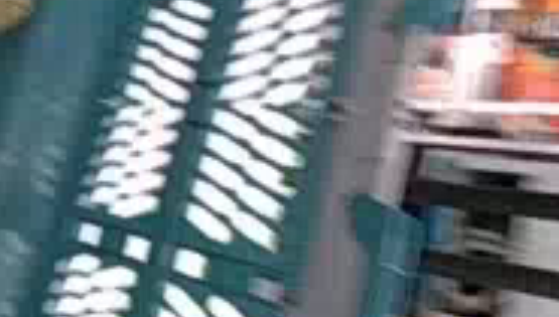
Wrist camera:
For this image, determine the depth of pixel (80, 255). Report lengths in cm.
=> Roughly 40.4 cm from the viewpoint.
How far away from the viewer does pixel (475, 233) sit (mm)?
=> Depth: 2159 mm.
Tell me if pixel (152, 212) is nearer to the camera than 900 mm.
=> Yes
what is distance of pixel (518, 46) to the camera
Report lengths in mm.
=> About 1325 mm from the camera.
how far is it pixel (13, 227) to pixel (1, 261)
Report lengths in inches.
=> It's about 0.8 in.
